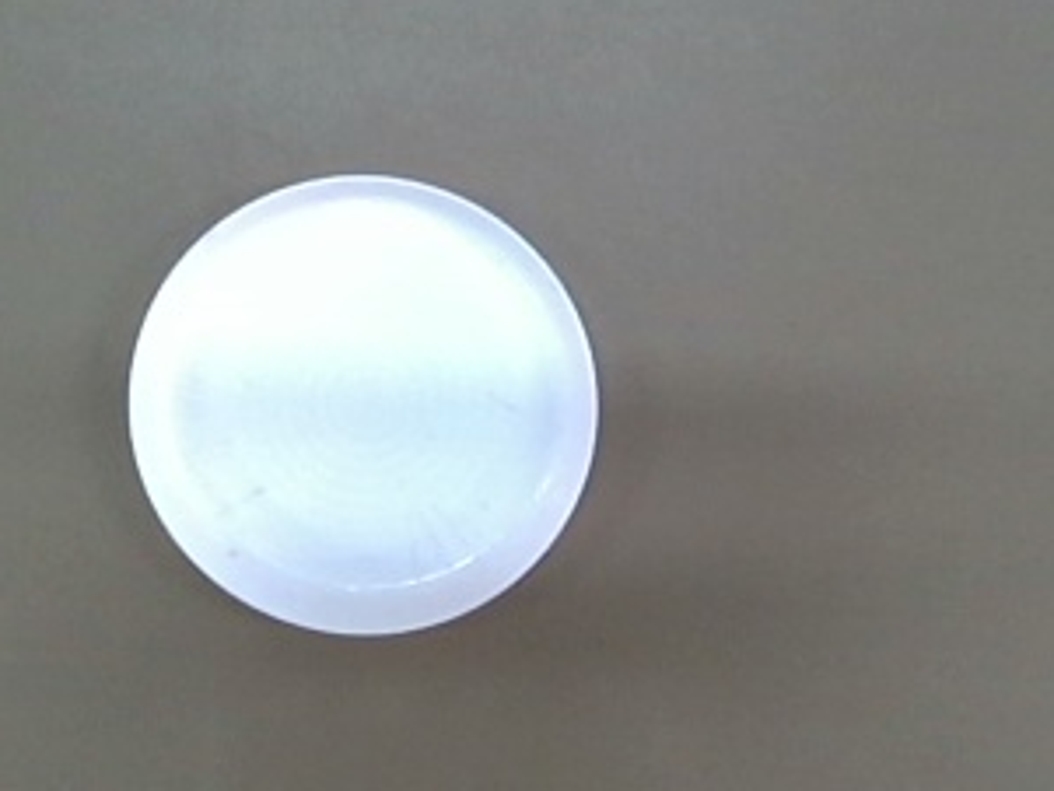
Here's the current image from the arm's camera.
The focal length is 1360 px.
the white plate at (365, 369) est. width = 18.5 cm
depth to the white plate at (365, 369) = 55.3 cm
